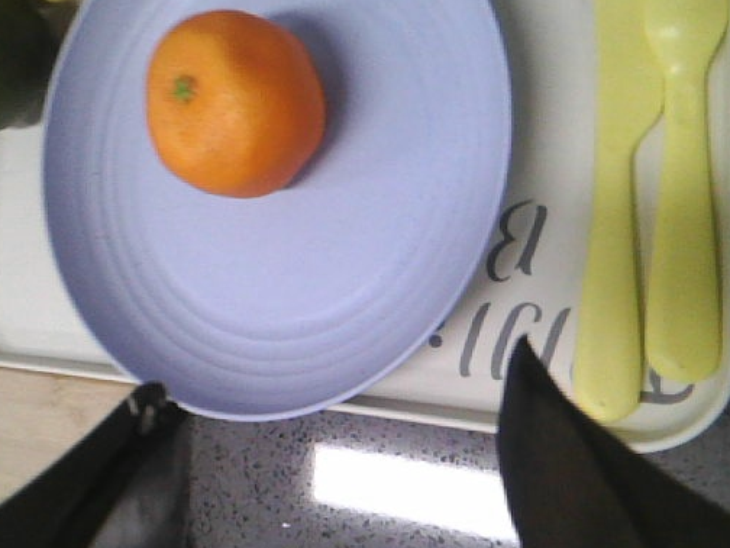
1. So how far away from us is the spot at pixel [428, 447] in this picture (millimeters)?
284
2. what is distance of the spot at pixel [438, 181] to the camera
Report lengths in millimeters.
281
3. Who's closer to the camera, the spot at pixel [669, 483] or the spot at pixel [207, 367]?
spot at pixel [669, 483]
4. Depth of the spot at pixel [36, 453] from the viewer (millimeters)?
348
5. How far off is the spot at pixel [323, 405] from whoever took this picture (millimeters)?
265
